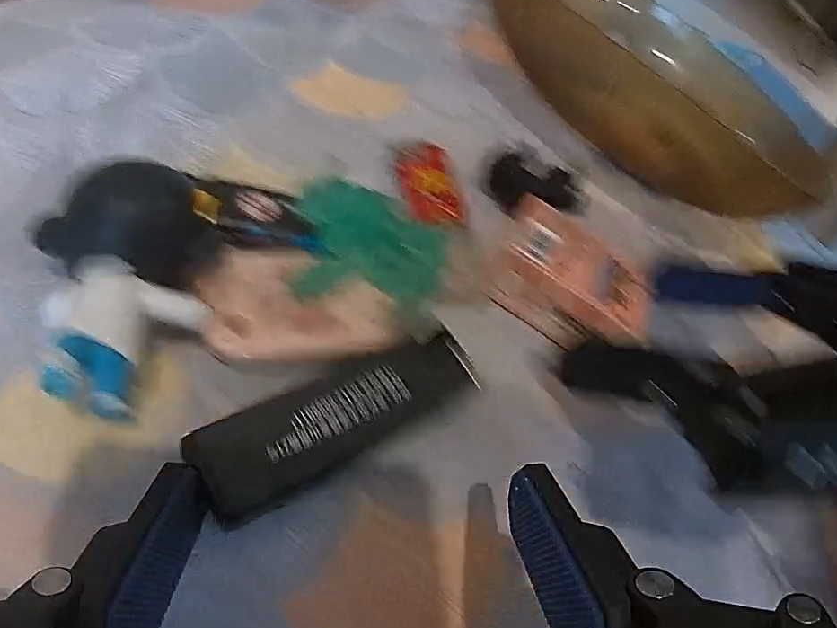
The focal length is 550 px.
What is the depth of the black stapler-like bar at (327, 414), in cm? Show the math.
Actual size ≈ 2.1 cm
Endpoints: (312, 382), (351, 461)
Size in the image = √((351 - 312)² + (461 - 382)²) = 88 px
Depth = focal length × actual size / size in the image = 550 × 2.1 / 88 = 13.1 cm
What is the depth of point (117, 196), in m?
0.12
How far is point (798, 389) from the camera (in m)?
0.10
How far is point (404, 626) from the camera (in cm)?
11.8
